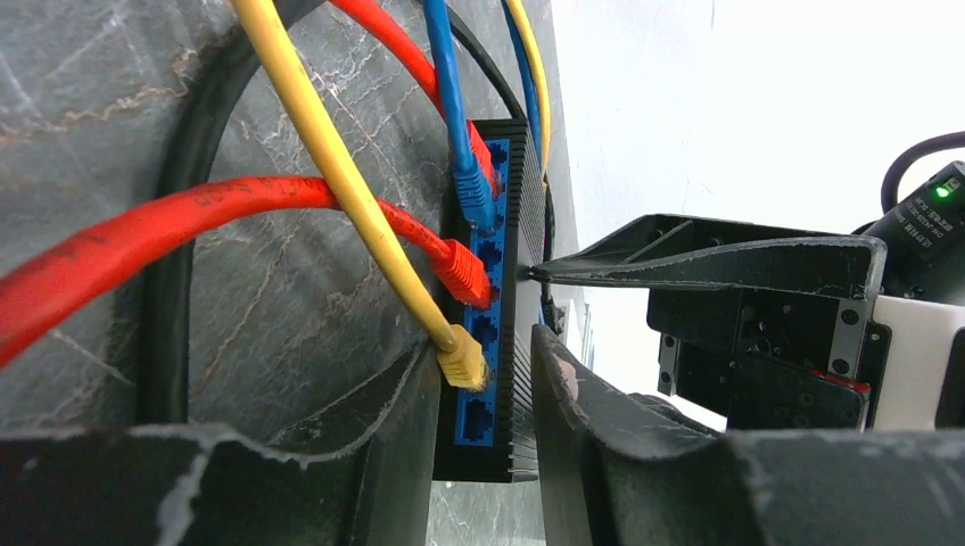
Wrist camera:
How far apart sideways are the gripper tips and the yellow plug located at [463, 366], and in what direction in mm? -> 6 mm to the left
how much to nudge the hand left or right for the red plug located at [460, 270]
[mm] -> 7 mm to the left
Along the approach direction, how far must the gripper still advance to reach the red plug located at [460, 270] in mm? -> 15 mm
